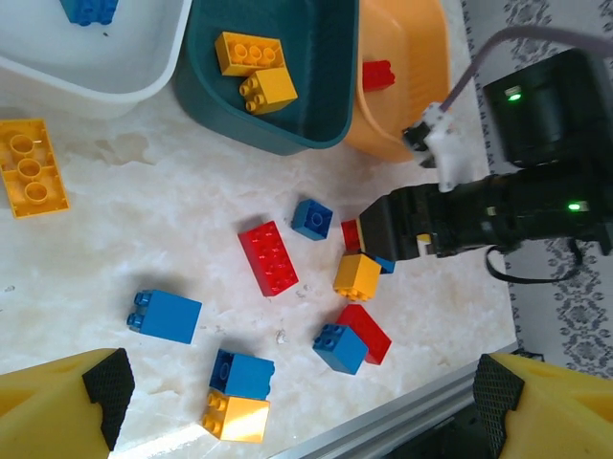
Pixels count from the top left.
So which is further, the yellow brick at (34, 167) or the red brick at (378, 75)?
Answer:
The red brick.
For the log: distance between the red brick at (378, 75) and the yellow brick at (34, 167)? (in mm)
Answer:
384 mm.
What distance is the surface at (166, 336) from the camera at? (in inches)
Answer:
10.6 in.
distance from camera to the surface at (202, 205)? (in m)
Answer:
0.332 m.
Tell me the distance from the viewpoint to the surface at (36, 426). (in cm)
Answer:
6.3 cm.
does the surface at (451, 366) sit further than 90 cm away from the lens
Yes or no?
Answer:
No.
